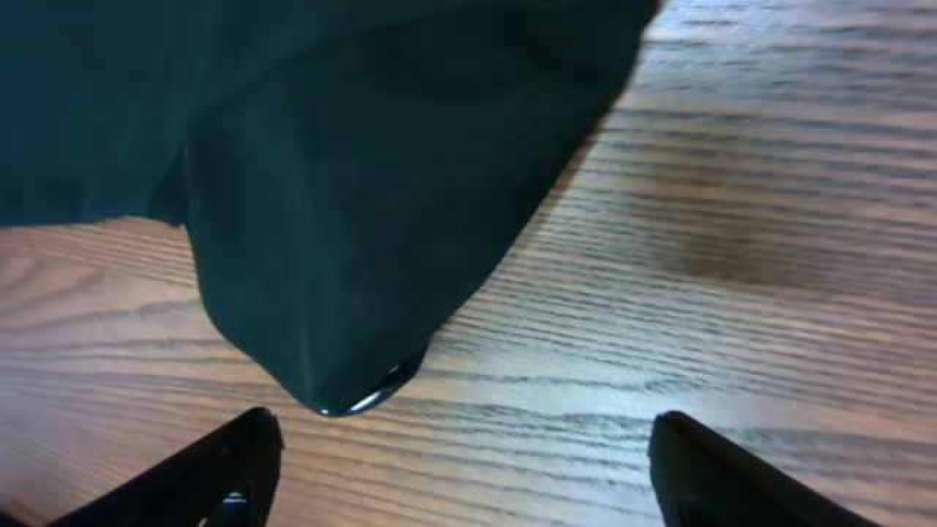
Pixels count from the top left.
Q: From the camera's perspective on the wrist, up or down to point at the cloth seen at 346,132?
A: Up
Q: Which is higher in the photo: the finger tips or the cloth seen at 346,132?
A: The cloth seen at 346,132
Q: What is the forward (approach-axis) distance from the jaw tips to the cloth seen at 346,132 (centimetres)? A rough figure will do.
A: 7 centimetres
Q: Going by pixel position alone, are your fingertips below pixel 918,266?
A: Yes
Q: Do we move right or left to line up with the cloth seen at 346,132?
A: Left
